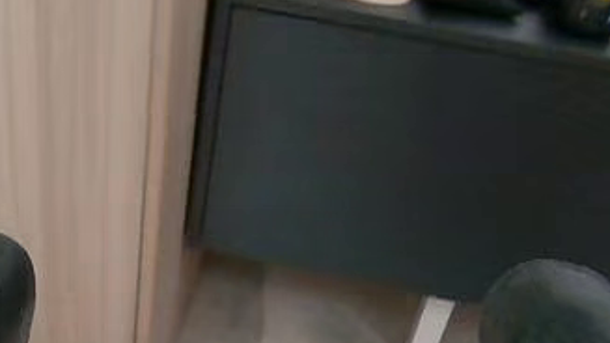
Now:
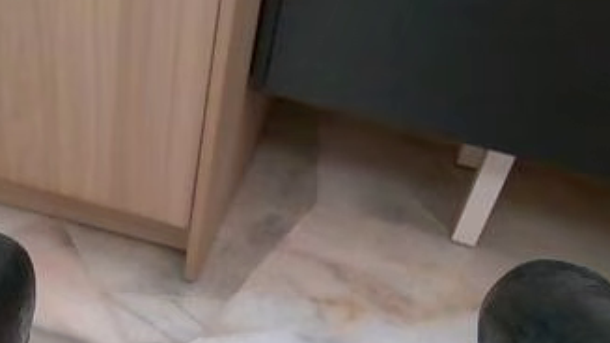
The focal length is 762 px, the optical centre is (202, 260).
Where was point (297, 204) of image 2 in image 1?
[244, 339]
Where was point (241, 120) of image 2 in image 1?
[180, 274]
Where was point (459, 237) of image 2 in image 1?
out of view
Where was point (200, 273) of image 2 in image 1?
out of view
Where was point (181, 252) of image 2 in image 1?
out of view
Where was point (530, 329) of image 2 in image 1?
on the gripper
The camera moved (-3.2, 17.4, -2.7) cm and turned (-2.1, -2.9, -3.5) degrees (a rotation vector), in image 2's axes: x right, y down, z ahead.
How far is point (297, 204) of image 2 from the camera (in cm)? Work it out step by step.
Same point in image 1: (244, 339)
Lens distortion: small
Corrected for the turn = (244, 339) rotated by (2.1, 2.9, 3.5) degrees = (279, 315)
Disparity in y = 315 − 204 = 111 px
Pixels from centre = 315 − 260 = 55 px
Depth = (focal length × move down − pixels from centre × move ahead) ÷ disparity = (762 × 17.4 − 55 × (-2.7)) ÷ 111 = (13258.8 − (-148.5)) ÷ 111 = 13407.3 ÷ 111 = 120.8 cm
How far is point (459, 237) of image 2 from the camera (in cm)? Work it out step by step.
Same point in image 1: out of view, so can't triangulate
Depth ≈ 115.8 cm
